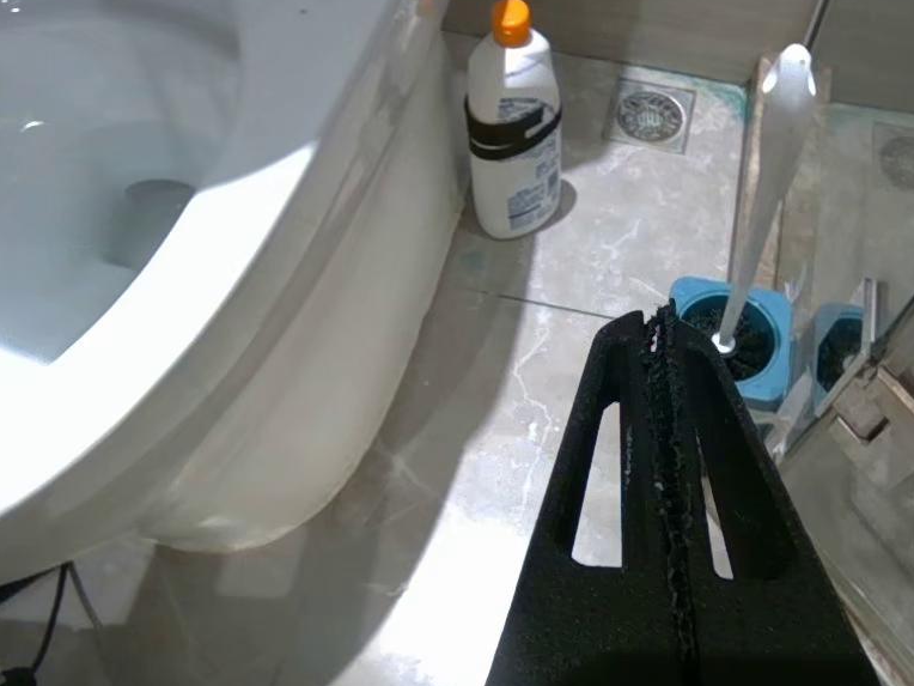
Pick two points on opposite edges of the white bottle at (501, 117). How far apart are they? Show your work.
Real size ≈ 8.3 cm
Edge pixels: (467, 117), (560, 117)
Size in pixels = 560 − 467 = 93 px
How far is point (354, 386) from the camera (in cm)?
65.3
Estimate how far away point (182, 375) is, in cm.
33.2
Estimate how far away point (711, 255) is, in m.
0.825
